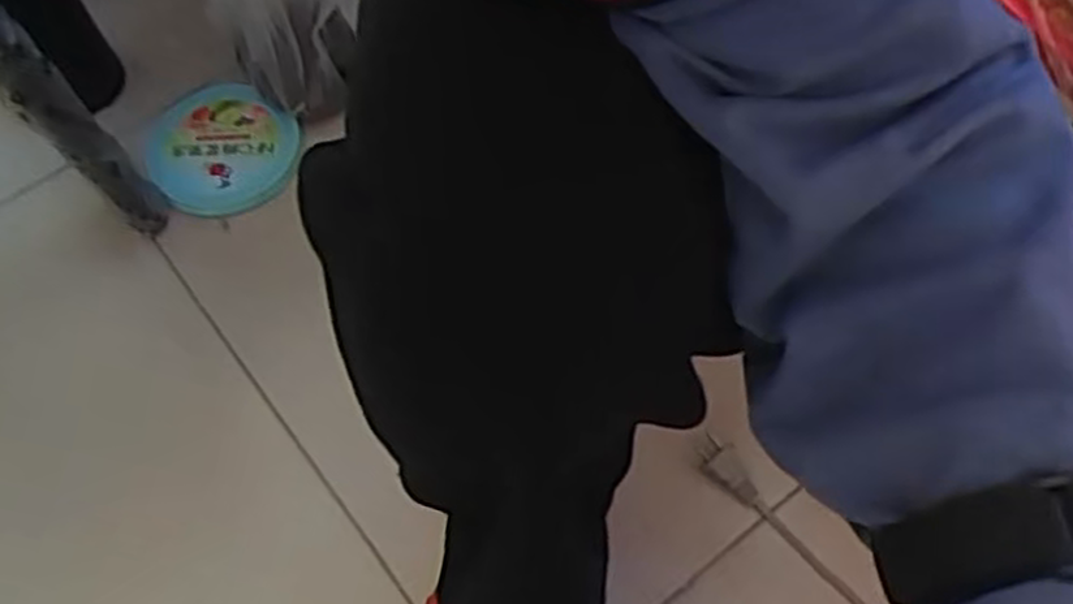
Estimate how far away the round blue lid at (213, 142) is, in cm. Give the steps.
Endpoints: (144, 150), (300, 150)
Actual size ≈ 13.3 cm
Size in pixels = 300 - 144 = 156 px
Focal length ≈ 980 px
Distance = focal length · actual size / size in pixels = 980 · 13.3 / 156 = 83.6 cm
